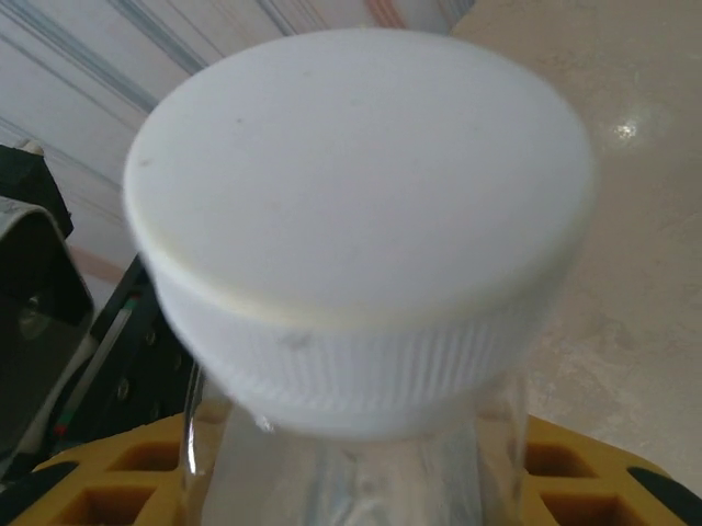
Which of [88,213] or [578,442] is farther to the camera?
[88,213]

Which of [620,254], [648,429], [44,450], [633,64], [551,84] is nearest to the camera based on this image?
[44,450]

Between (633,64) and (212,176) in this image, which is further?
(633,64)

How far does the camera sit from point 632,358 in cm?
30.0

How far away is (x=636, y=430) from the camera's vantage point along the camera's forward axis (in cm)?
28.3

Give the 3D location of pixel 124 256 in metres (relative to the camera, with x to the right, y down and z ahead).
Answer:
(-0.315, -0.005, 0.606)

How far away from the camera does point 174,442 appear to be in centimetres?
7.2

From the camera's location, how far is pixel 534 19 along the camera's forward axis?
1.601 feet

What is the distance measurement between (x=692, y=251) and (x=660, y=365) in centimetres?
8.7

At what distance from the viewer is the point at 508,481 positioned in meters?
0.059

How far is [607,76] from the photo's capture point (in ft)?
1.328

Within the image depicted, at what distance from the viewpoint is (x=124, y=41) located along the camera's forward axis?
463mm

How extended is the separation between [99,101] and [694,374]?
0.602 meters

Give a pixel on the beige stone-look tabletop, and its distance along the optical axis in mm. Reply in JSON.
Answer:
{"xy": [635, 164], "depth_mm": 355}

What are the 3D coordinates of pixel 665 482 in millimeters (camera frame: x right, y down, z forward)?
(43, 30, 59)

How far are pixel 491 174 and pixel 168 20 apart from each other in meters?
0.534

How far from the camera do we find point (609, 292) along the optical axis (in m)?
0.327

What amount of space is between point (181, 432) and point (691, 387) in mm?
326
